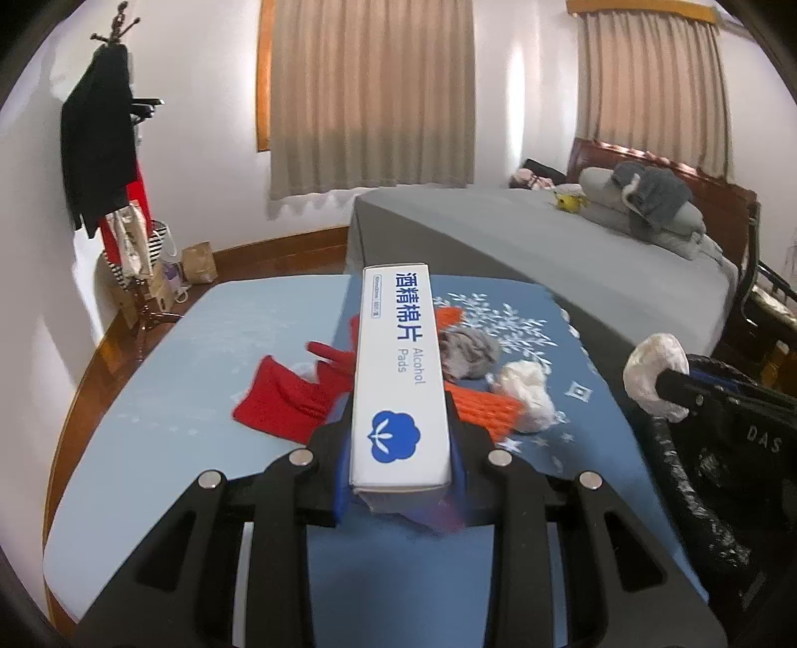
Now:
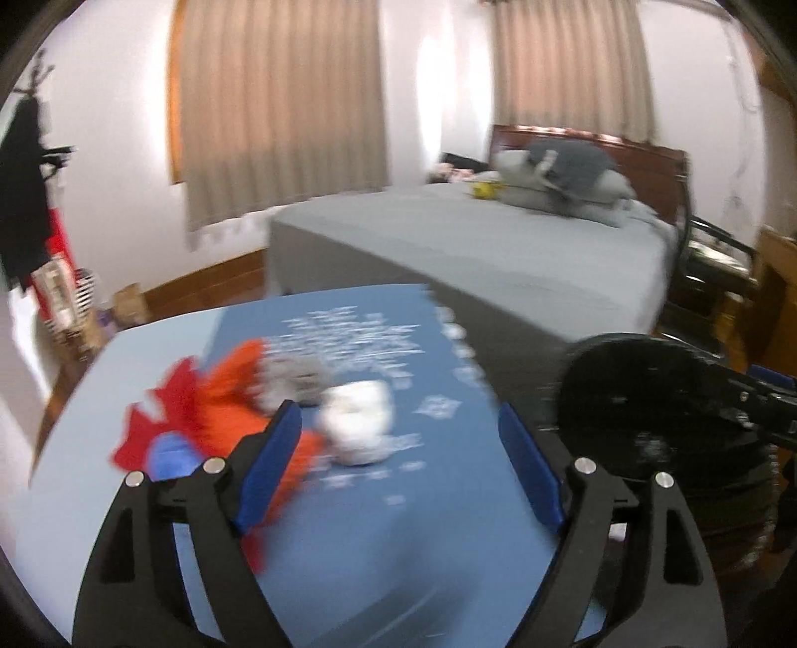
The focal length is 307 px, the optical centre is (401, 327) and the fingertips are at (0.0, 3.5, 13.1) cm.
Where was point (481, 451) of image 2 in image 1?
[615, 433]
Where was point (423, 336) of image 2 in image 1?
[552, 331]
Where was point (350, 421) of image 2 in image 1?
[534, 393]
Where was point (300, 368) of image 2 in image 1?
[475, 341]
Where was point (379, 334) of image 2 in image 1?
[514, 324]
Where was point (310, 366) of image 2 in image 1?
[484, 340]
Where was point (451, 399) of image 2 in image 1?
[584, 387]
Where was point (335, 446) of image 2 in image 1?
[520, 412]
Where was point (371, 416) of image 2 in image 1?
[544, 391]
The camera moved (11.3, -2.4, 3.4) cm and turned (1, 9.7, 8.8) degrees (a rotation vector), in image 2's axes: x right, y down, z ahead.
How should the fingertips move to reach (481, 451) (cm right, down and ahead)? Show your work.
Same point in image 1: (615, 433)
Lens distortion: too large to triangulate
Estimated depth ≈ 22.6 cm
Right of the camera ≈ 6.4 cm
Down from the camera ≈ 10.0 cm
Offset = (right, down, depth) - fingertips = (6.4, 10.0, 22.6) - (0.0, 3.5, 13.1) = (6.4, 6.5, 9.5) cm
Would closing now pinch that exact spot? no
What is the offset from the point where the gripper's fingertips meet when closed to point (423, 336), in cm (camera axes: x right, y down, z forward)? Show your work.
Same point in image 1: (552, 331)
Lens distortion: too large to triangulate
Estimated depth ≈ 37.2 cm
Right of the camera = (x - centre x) * depth / focal length = (423 - 401) * 37.2 / 307 = 2.7 cm
Down from the camera = (y - centre y) * depth / focal length = (336 - 327) * 37.2 / 307 = 1.1 cm
Offset = (right, down, depth) - fingertips = (2.7, 1.1, 37.2) - (0.0, 3.5, 13.1) = (2.7, -2.4, 24.1) cm
Would closing now pinch that exact spot? no
